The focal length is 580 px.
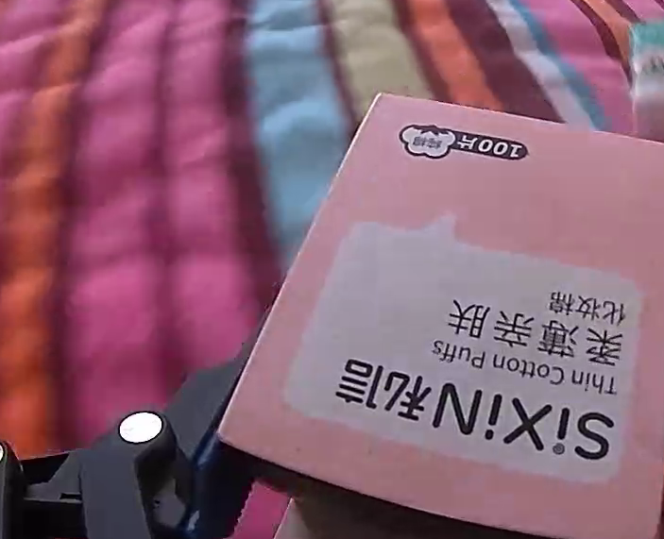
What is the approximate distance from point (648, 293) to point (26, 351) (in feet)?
0.523

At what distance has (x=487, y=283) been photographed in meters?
0.084

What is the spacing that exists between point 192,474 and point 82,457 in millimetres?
17

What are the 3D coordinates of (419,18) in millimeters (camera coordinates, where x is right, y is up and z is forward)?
(37, 114, 246)

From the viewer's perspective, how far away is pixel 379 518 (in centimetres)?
8.5

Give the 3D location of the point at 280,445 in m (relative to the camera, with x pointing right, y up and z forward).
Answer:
(-0.008, -0.025, 0.080)

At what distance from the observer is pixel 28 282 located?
0.549ft

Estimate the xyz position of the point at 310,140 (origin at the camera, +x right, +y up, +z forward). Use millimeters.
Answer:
(-8, 45, 203)

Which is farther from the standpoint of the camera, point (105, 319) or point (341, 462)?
point (105, 319)

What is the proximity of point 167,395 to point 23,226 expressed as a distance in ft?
0.266

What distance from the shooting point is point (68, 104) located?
211 millimetres

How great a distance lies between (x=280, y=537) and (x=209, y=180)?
12.2 cm

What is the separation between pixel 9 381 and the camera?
0.149 m

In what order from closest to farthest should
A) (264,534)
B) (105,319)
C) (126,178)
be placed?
(264,534) < (105,319) < (126,178)

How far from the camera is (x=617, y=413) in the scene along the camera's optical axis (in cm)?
7.1

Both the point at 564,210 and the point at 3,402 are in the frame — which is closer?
the point at 564,210

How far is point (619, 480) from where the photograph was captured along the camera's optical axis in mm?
66

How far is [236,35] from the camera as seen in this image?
0.772ft

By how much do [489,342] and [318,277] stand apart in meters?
0.028

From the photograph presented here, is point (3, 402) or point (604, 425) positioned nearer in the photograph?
point (604, 425)

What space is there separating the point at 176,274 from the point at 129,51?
4.57 inches

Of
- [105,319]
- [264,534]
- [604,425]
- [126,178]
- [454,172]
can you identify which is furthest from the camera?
[126,178]

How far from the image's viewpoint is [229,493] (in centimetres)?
8.5
